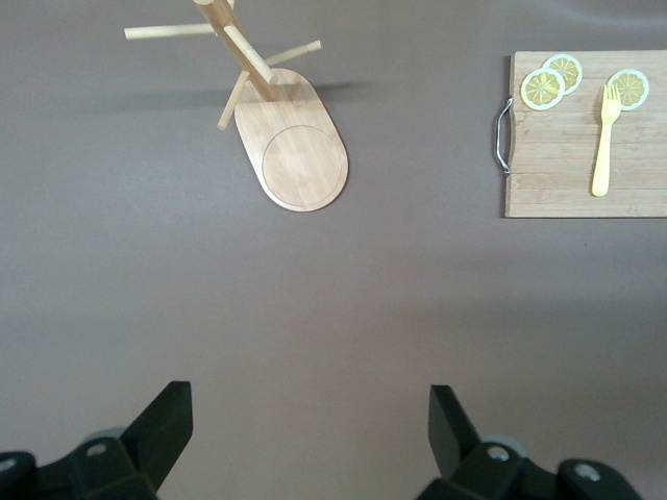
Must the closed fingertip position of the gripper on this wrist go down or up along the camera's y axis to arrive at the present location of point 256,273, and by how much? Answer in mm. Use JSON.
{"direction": "up", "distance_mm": 33}

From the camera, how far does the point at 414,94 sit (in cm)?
60.2

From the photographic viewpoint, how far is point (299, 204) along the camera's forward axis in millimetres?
613

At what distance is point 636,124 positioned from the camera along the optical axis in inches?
23.02

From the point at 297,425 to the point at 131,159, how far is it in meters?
0.496

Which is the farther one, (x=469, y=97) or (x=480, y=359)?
(x=480, y=359)

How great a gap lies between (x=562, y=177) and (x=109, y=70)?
2.288ft

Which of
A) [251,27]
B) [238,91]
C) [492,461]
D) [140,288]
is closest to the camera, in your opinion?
[492,461]

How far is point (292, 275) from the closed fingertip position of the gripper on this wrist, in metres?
0.473

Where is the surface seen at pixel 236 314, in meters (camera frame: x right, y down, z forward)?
(-0.160, 0.095, 0.640)

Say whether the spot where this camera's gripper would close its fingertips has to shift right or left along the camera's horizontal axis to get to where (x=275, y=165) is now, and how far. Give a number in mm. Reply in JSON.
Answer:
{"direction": "left", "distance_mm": 81}

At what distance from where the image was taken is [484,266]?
2.053 ft

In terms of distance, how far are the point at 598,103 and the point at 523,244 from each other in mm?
227

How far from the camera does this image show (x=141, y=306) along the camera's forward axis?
641mm

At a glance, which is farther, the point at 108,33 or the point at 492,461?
the point at 108,33

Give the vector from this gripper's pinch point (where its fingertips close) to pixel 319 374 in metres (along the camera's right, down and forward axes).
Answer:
(-0.017, 0.130, 0.483)

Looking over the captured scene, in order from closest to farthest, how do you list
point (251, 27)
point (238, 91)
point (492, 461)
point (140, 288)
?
point (492, 461)
point (238, 91)
point (251, 27)
point (140, 288)

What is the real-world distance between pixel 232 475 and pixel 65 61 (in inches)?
27.74

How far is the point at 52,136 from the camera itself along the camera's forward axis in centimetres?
61.7

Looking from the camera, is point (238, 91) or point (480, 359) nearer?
point (238, 91)

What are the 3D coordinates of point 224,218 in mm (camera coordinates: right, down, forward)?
(-174, -56, 625)

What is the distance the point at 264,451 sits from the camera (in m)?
0.663

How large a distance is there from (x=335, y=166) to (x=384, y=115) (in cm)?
10.7

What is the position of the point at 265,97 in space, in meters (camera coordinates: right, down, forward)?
(-0.104, -0.229, 0.588)

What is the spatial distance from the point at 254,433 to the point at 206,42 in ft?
2.029

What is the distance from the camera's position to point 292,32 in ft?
1.959

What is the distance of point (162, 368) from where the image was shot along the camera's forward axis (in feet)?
2.136
